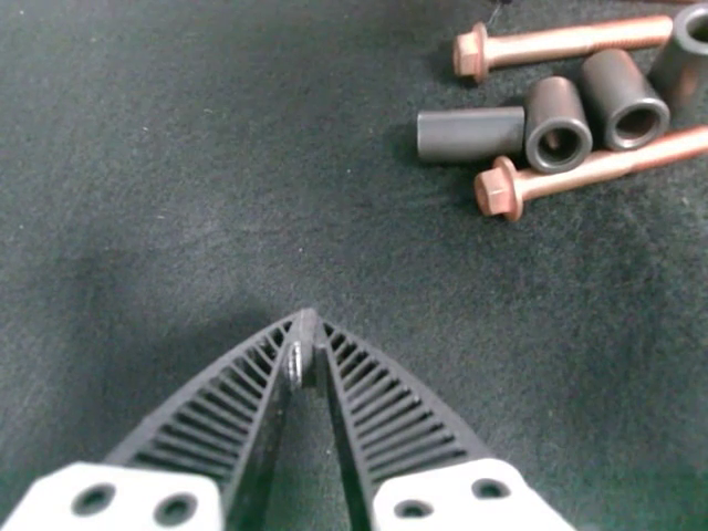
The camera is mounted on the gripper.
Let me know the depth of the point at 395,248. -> 165 millimetres.
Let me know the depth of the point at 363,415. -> 95 millimetres.
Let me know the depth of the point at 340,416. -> 98 millimetres.
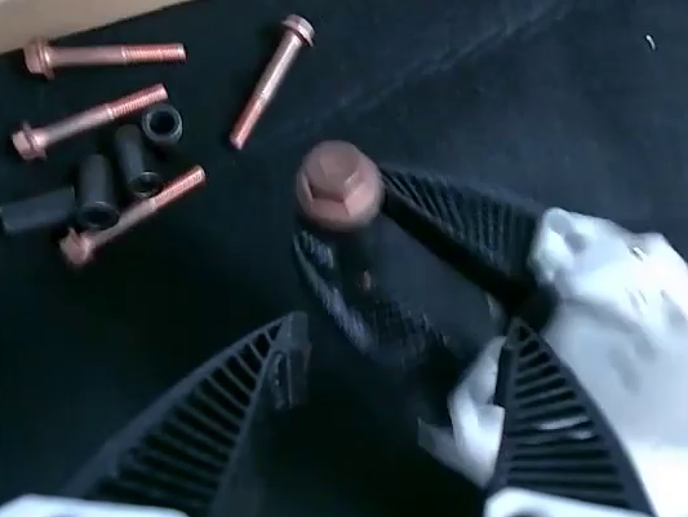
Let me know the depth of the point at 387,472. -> 276 millimetres.
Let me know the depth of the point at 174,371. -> 277 millimetres.
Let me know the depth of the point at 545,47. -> 324 millimetres.
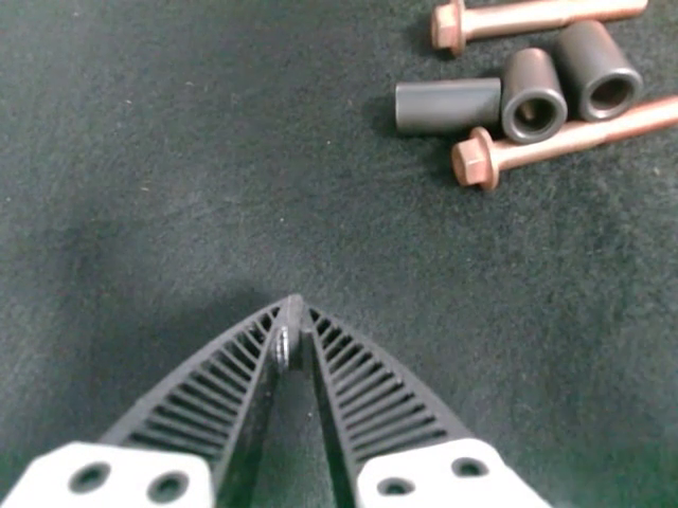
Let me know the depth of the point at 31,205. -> 187 millimetres.
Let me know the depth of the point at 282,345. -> 117 millimetres.
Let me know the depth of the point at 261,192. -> 172 millimetres.
